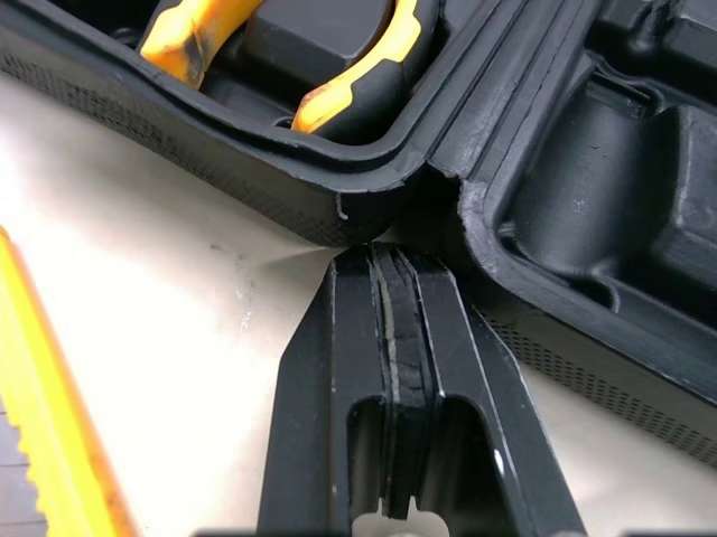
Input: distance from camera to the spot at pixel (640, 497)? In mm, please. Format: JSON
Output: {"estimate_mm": 88}
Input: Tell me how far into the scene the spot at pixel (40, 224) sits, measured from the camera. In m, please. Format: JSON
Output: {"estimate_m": 0.104}
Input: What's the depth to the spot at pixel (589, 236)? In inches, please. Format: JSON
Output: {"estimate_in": 3.6}
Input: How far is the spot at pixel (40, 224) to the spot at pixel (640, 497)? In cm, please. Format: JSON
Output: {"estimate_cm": 14.5}
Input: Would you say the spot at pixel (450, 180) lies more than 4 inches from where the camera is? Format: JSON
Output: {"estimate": false}
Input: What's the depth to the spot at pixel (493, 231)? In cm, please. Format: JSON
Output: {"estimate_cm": 7.2}
